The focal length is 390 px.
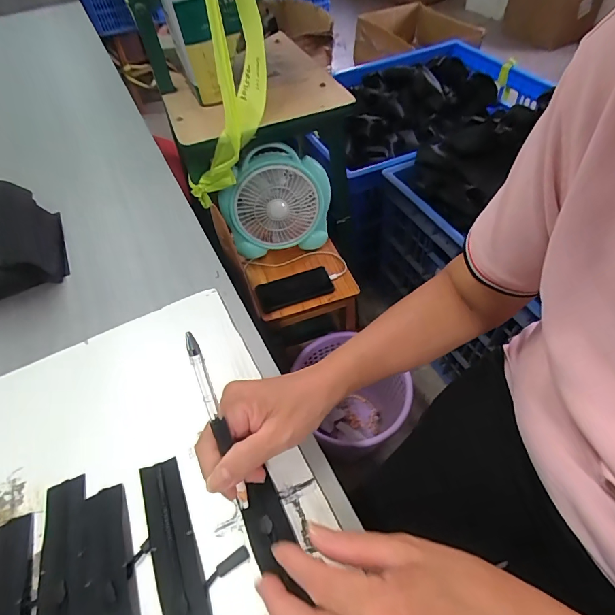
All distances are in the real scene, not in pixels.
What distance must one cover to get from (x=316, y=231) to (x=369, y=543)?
29.10 inches

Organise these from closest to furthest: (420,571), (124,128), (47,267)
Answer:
(420,571)
(47,267)
(124,128)

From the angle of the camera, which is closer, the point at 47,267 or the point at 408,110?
the point at 47,267

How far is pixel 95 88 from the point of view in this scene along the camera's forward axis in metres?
0.974

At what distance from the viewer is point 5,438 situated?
35.9cm

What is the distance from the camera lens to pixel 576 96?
227 mm

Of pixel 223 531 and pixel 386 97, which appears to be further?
pixel 386 97

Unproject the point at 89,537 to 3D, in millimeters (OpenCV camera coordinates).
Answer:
(-168, 177, 299)

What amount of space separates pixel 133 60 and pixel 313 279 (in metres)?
1.918

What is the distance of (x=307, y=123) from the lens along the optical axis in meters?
0.736

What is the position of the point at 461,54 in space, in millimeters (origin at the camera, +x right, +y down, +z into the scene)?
(612, -1003, 1540)

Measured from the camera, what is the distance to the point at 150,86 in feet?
7.283

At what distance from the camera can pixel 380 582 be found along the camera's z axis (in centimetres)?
21.6

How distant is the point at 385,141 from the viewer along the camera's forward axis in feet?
4.022

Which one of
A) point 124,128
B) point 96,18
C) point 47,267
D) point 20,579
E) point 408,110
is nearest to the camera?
point 20,579

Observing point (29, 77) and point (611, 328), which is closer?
point (611, 328)

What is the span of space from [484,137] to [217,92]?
623 millimetres

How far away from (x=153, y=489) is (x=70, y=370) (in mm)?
162

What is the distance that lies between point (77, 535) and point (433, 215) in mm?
863

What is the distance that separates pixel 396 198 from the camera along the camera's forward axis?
0.958 metres

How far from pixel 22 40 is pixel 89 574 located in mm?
1231

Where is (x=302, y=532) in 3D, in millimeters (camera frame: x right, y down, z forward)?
(-4, 174, 300)

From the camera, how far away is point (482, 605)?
0.682 feet
